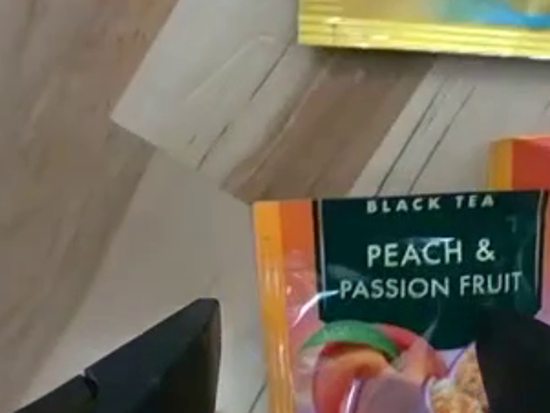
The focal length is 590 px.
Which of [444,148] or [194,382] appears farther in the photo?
[444,148]

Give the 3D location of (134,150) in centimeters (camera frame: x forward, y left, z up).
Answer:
(11.0, 2.5, 1.0)

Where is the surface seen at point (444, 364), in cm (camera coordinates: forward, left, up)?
(11.6, -3.4, -3.2)

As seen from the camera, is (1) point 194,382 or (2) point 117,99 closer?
(1) point 194,382

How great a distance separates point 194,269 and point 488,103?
6.4 centimetres

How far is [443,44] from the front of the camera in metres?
0.105

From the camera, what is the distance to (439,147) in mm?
112

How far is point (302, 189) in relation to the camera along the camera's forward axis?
4.43 inches

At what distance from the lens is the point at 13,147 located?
0.108 metres

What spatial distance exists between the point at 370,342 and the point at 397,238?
0.022m

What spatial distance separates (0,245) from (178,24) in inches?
2.05

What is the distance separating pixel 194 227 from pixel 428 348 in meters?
0.052

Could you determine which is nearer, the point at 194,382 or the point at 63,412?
the point at 63,412

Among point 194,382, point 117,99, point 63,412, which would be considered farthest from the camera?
point 117,99

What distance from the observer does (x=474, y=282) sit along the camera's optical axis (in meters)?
0.113

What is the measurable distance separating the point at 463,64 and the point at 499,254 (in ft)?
0.121

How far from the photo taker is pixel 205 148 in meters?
0.110

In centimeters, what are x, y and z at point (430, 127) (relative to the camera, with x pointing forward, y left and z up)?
(11.1, -2.9, 1.5)

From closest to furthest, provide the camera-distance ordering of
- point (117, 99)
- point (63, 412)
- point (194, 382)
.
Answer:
point (63, 412)
point (194, 382)
point (117, 99)

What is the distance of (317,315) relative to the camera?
0.377ft

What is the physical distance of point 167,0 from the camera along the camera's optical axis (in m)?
0.104

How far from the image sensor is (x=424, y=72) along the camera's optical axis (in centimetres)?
10.9

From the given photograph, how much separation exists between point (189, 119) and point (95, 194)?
0.022 metres
